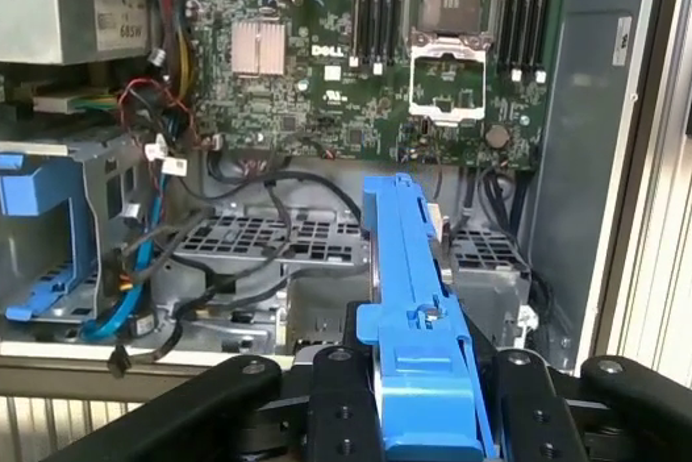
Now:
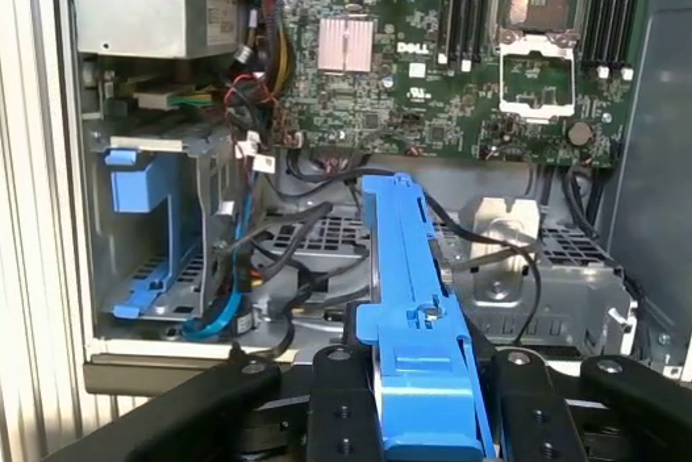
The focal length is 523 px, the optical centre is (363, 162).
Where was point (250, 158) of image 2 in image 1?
[159, 161]
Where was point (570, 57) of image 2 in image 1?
[483, 59]
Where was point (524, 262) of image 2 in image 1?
hidden
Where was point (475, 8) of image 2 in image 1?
[388, 11]
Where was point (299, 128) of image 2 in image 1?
[217, 130]
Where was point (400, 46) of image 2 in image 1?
[315, 49]
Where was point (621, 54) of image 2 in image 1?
[537, 57]
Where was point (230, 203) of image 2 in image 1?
[136, 205]
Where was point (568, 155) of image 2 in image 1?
[488, 158]
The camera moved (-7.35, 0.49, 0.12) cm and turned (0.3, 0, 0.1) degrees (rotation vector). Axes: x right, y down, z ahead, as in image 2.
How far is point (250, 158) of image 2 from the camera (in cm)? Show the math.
Same point in image 1: (159, 161)
Lens distortion: small
Corrected for the turn = (159, 161) rotated by (-0.3, 0, -0.1) degrees = (159, 164)
Shift in x = 159 − 250 = -91 px
Pixels from centre = 159 − 363 = -204 px
Depth = (focal length × move right − pixels from centre × move ahead) / shift = (523 × (-7.35) − (-204) × 0.12) / (-91) = (-3844.05 − (-24.48)) / (-91) = -3819.57 / (-91) = 42.0 cm
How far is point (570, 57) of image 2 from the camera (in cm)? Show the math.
Same point in image 1: (483, 59)
Lens distortion: small
Corrected for the turn = (483, 59) rotated by (-0.3, 0, -0.1) degrees = (483, 62)
Shift in x = 483 − 570 = -87 px
Pixels from centre = 483 − 363 = 120 px
Depth = (focal length × move right − pixels from centre × move ahead) / shift = (523 × (-7.35) − 120 × 0.12) / (-87) = (-3844.05 − 14.4) / (-87) = -3858.45 / (-87) = 44.4 cm
